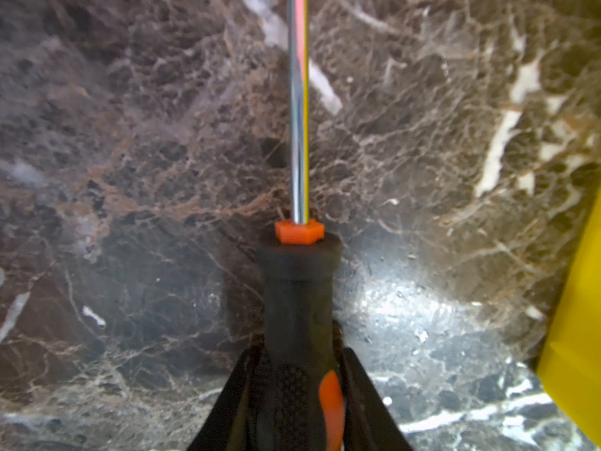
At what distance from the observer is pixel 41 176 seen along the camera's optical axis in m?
0.079

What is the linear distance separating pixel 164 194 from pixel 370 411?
0.275ft

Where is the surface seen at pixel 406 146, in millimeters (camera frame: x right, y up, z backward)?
(34, 24, -80)

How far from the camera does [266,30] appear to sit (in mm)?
70

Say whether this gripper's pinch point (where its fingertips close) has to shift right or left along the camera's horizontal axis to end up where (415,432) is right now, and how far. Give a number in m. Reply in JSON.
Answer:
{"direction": "right", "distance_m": 0.051}

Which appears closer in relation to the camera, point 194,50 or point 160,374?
point 194,50

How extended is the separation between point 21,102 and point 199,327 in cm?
8.5

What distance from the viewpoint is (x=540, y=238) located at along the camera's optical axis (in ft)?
0.292

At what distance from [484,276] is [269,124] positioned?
0.296 ft

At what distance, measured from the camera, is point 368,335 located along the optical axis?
0.098 meters

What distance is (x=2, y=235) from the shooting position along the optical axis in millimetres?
83

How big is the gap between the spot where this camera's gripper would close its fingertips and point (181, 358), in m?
0.044

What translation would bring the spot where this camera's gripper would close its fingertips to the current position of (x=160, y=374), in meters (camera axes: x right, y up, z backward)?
(-0.053, -0.006, -0.004)

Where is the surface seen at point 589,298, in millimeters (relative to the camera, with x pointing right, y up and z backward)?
(95, -22, -85)

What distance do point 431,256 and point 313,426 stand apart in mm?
63

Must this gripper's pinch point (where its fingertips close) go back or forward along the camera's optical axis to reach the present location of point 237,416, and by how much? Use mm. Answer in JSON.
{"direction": "back", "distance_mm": 30}

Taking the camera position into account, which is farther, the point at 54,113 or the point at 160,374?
the point at 160,374

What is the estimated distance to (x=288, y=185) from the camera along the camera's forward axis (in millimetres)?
82

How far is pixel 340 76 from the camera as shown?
0.074 metres

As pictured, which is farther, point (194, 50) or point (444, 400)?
point (444, 400)

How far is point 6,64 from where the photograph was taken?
0.231 feet

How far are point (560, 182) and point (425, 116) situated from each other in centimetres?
5.1

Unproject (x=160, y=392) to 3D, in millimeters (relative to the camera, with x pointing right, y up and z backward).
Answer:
(-56, -62, -102)

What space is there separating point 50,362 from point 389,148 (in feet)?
0.472

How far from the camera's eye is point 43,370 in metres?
0.097
